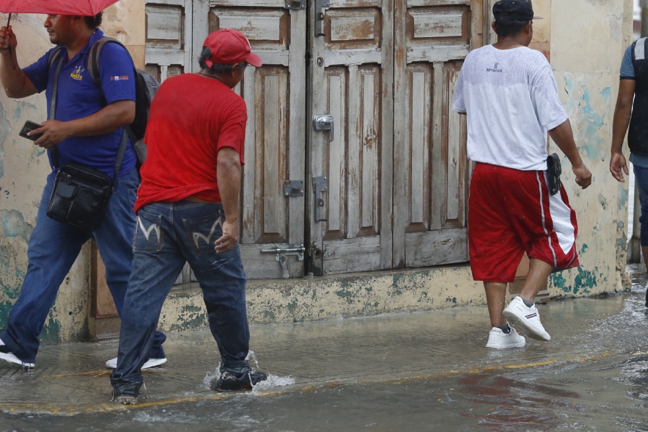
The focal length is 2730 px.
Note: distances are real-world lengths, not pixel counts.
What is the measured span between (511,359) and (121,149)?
2.32 meters

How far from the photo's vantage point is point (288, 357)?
13019 millimetres

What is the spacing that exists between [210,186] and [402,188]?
4.84 metres

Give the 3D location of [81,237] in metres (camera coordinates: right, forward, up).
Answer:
(-1.07, 12.06, -0.10)

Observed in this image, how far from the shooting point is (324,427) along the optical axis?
10644 millimetres

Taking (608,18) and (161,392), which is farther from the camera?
(608,18)

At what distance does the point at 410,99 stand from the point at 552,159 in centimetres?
228

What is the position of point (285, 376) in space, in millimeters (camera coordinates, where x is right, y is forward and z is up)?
(-170, 12222, -716)

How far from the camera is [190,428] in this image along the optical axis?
10.5 metres

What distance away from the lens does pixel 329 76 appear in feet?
49.4

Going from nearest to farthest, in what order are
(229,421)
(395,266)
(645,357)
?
1. (229,421)
2. (645,357)
3. (395,266)

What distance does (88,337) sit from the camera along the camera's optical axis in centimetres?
1360

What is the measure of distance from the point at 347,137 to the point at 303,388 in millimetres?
3653

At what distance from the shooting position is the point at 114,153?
11.9 meters

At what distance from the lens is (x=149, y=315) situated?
1114 cm

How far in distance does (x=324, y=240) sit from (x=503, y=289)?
68.1 inches

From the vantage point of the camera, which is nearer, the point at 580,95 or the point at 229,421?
the point at 229,421

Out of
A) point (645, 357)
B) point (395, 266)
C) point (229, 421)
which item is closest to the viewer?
point (229, 421)

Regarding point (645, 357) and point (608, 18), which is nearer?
point (645, 357)

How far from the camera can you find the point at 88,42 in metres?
11.9

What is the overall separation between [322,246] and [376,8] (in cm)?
136

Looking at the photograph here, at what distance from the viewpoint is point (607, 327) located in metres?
14.6

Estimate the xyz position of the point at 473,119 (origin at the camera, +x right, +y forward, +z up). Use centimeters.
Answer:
(74, 1354, 48)
